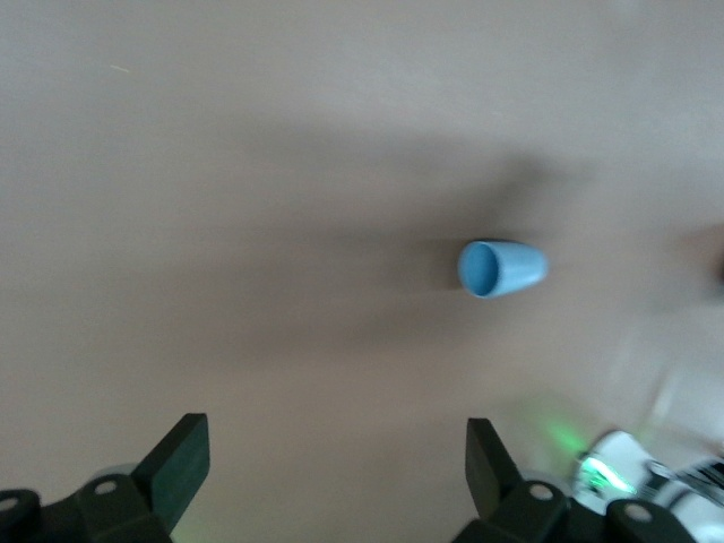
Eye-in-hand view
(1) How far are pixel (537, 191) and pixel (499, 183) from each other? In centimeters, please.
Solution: approx. 7.8 cm
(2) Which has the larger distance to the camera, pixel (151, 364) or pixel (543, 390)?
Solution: pixel (543, 390)
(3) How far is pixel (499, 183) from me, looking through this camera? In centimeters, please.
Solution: approx. 61.8 cm
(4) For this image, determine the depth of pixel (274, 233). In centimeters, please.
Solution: approx. 50.5 cm
